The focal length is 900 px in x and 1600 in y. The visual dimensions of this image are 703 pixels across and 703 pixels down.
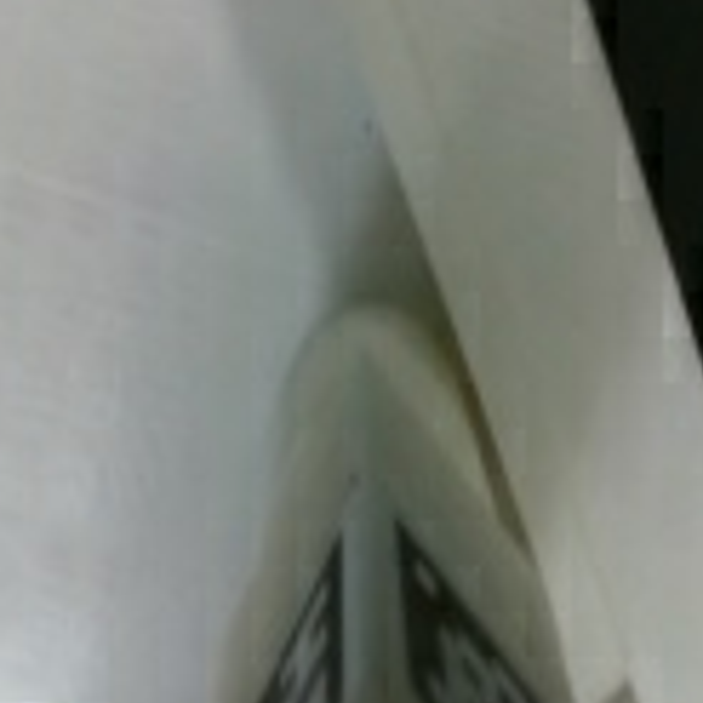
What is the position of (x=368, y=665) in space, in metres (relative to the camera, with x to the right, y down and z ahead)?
(0.001, 0.013, 0.067)

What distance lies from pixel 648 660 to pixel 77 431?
88mm

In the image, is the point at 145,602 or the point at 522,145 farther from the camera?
the point at 145,602

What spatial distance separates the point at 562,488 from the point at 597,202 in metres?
0.022

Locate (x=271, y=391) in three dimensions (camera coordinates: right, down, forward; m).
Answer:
(-0.013, 0.004, 0.144)

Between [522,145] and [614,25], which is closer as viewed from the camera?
[522,145]

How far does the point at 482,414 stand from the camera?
13.0cm

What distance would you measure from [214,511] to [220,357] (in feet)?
0.048

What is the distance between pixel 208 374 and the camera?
143 millimetres

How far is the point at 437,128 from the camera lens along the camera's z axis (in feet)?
0.373

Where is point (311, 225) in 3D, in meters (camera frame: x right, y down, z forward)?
(-0.006, -0.011, 0.140)

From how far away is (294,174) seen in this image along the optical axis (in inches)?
5.45

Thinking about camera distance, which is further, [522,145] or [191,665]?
[191,665]

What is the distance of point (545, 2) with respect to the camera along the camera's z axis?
0.112 meters

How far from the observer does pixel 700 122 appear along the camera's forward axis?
0.140 meters

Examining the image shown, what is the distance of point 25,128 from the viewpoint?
0.137 metres

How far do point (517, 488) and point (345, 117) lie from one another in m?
0.042

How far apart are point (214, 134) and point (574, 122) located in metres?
0.055

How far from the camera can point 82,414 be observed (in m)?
0.144

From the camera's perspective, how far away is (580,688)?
0.126 metres
